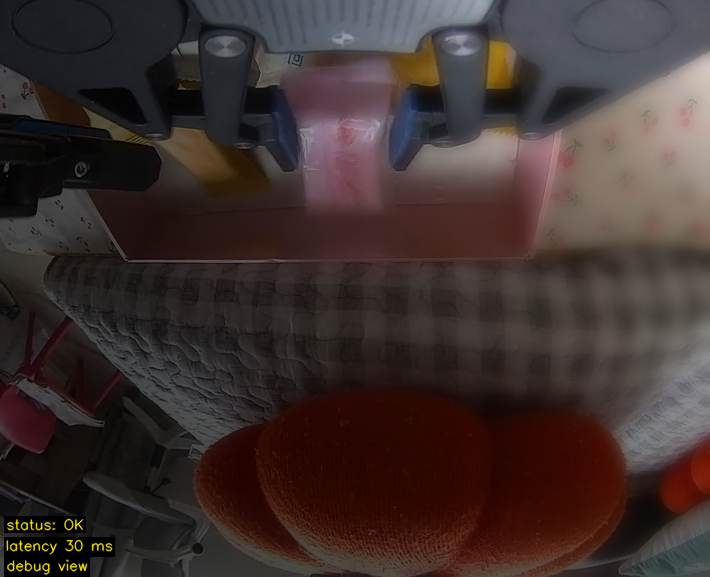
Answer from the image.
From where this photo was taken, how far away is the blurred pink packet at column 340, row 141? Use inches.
6.2
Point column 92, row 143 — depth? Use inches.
3.7
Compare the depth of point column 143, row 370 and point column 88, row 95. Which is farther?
point column 143, row 370
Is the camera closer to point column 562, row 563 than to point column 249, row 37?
No
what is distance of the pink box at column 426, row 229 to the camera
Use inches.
8.2
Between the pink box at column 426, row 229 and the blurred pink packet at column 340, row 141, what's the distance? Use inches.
2.9
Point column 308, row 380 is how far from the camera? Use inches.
10.8
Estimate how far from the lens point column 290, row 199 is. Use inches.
9.2
